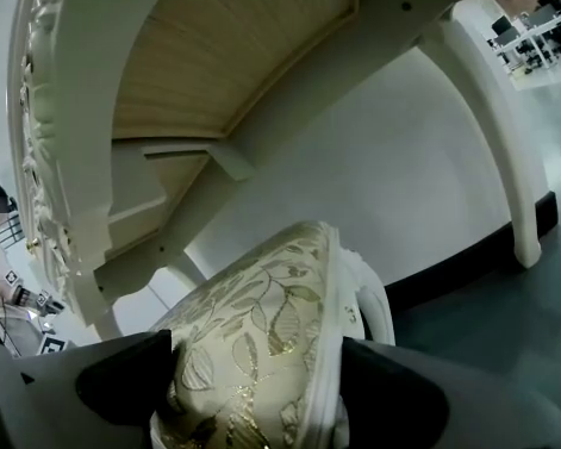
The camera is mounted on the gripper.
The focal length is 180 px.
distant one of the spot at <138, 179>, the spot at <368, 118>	spot at <368, 118>
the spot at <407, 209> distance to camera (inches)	14.4
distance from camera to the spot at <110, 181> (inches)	3.1
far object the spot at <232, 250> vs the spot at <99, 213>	spot at <232, 250>
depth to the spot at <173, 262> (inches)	21.9
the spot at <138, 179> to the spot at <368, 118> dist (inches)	15.5
